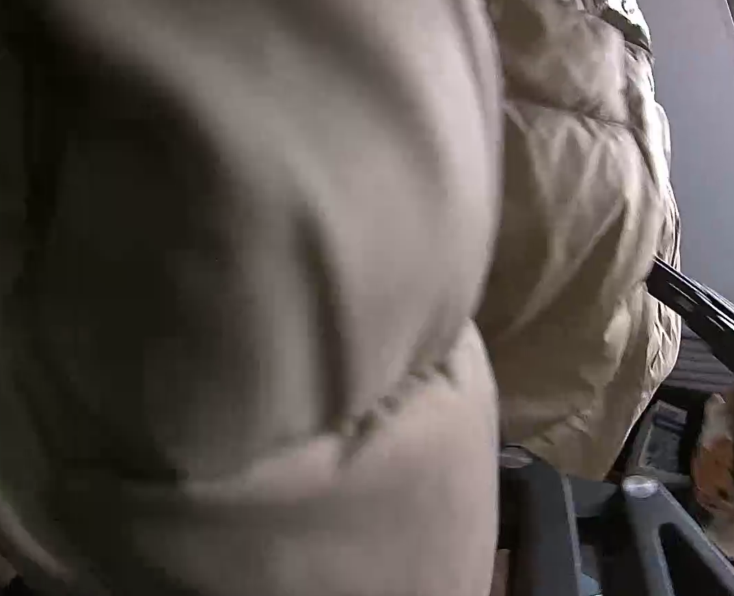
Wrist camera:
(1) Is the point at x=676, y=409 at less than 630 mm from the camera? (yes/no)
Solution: no
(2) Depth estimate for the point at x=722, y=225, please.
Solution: From the viewpoint of this photo, the point at x=722, y=225 is 1064 mm away.
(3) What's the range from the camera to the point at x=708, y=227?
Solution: The distance between the lens and the point at x=708, y=227 is 1099 mm.
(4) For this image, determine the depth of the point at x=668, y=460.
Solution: The distance between the lens and the point at x=668, y=460 is 917 mm.
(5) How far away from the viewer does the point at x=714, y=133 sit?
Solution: Measured from the camera, the point at x=714, y=133 is 997 mm away.
